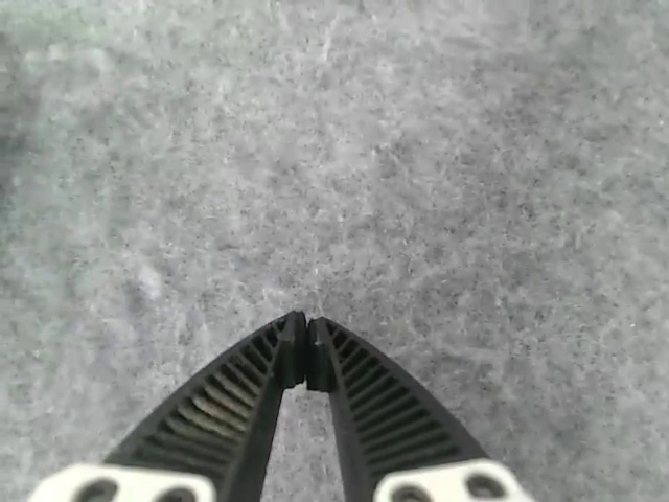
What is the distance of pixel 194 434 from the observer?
0.298ft

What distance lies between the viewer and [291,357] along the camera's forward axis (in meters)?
0.12

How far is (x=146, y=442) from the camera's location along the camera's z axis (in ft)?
0.29

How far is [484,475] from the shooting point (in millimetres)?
75

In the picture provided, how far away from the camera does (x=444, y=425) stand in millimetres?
91

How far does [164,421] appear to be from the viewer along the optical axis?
0.301ft

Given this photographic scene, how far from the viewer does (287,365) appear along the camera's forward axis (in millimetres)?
119

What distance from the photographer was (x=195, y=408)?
9.7 cm

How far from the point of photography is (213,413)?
96 mm
